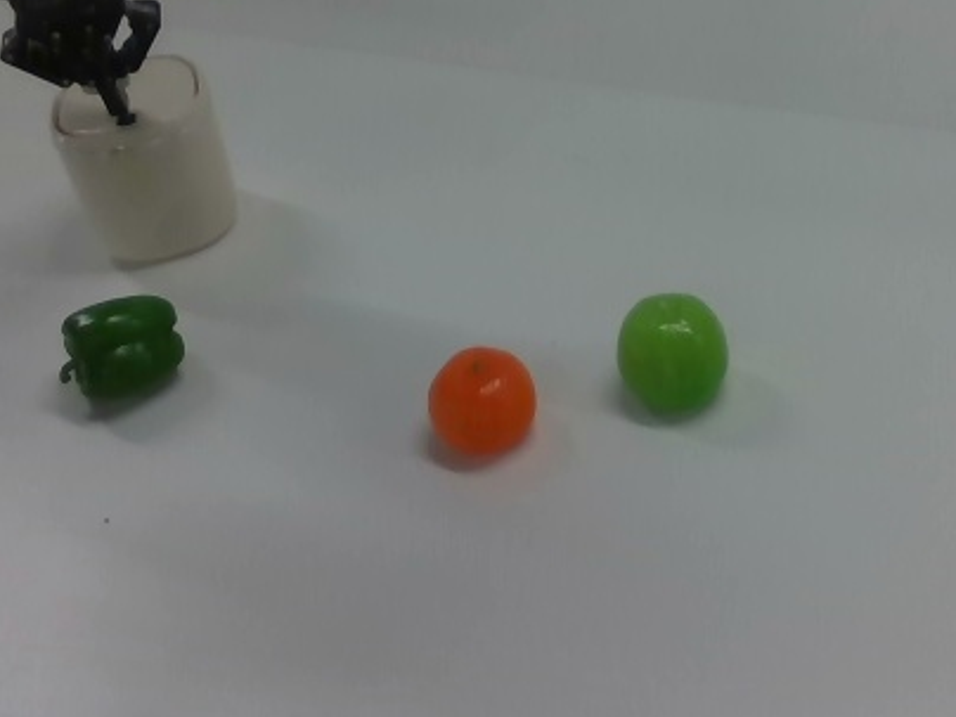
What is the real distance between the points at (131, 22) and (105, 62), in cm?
4.0
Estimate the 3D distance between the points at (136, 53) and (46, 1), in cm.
9.9
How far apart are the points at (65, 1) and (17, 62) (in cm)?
9.4
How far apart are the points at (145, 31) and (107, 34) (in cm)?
2.9
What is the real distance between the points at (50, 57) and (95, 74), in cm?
3.9
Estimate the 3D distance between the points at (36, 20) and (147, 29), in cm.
8.7
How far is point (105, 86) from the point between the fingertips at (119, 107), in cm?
3.2
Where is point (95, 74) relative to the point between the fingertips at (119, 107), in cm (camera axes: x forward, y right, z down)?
-4.1, -0.7, -2.6
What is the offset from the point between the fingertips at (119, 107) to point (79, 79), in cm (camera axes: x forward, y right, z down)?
-3.8, -2.1, -2.2
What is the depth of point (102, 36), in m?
1.14
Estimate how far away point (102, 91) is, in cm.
117.7
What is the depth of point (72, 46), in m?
1.13
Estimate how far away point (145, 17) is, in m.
1.14
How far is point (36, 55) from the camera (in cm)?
114.7
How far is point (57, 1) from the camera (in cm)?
107.6
